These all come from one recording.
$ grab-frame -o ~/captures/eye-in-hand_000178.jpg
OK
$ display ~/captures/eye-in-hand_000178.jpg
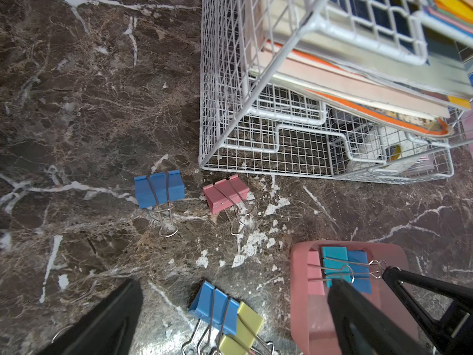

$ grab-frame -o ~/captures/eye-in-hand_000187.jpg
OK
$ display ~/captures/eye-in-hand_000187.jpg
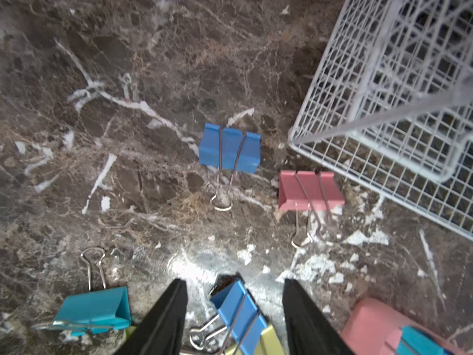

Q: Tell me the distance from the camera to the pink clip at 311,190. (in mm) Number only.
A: 171
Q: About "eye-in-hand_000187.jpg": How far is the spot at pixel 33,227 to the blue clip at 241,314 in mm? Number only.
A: 192
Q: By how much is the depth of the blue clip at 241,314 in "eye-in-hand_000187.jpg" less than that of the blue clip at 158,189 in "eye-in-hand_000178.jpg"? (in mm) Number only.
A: 40
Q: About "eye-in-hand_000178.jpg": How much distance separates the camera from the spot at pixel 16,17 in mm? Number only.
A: 219
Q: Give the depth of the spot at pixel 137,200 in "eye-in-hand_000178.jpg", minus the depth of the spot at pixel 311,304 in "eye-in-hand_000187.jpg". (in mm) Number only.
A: 131
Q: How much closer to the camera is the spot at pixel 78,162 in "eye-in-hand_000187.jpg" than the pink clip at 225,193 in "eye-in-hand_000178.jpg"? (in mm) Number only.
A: 69
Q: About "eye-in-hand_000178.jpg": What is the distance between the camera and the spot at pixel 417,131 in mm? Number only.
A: 164
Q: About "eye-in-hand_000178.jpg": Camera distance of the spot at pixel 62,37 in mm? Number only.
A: 231
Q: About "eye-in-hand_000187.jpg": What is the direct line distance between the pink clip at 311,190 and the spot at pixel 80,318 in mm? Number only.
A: 209
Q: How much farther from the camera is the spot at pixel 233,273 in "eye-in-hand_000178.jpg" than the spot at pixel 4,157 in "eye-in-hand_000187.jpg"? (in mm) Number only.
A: 79
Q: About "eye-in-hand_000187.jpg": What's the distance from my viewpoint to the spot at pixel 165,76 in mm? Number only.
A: 173
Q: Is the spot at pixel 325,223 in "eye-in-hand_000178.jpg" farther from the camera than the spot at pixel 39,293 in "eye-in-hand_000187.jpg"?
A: yes
